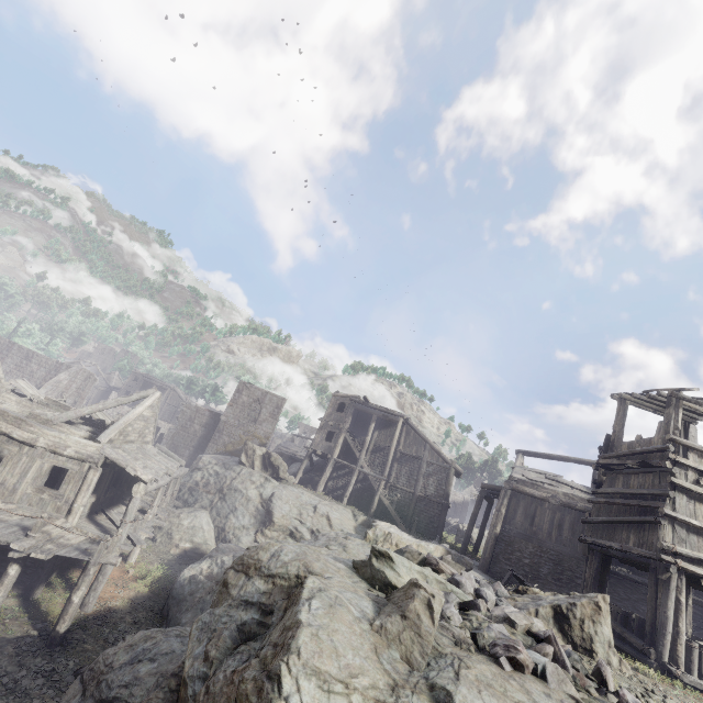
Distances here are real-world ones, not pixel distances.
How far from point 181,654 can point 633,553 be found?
13360 mm

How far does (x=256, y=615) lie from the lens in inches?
237

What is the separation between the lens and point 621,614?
10.9m

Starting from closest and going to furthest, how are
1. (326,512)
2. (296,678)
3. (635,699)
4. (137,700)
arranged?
(296,678) < (635,699) < (137,700) < (326,512)

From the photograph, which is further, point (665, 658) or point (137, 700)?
point (665, 658)

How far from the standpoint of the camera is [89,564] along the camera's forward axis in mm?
11812

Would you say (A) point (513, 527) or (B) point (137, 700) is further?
(A) point (513, 527)

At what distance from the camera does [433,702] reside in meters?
4.43

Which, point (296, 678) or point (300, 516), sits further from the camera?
point (300, 516)

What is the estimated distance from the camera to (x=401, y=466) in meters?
30.9

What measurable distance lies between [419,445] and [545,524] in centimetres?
1256

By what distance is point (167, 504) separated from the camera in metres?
22.8

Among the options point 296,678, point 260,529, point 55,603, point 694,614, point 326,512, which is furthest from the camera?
point 326,512

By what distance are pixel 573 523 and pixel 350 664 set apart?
793 inches

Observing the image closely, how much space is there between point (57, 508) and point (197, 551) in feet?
31.4

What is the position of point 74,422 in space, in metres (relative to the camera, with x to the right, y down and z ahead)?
(-14.71, 3.76, 18.64)

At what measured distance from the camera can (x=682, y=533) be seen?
1058 centimetres

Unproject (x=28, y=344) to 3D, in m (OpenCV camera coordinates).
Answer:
(-58.24, -1.29, 63.28)

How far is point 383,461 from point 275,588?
25852 millimetres

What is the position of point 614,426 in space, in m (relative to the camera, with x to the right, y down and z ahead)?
(10.94, 3.13, 14.62)

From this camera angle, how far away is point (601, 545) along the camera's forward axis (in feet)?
40.5

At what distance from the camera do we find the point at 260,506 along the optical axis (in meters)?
23.9

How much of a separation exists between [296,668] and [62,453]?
1539cm
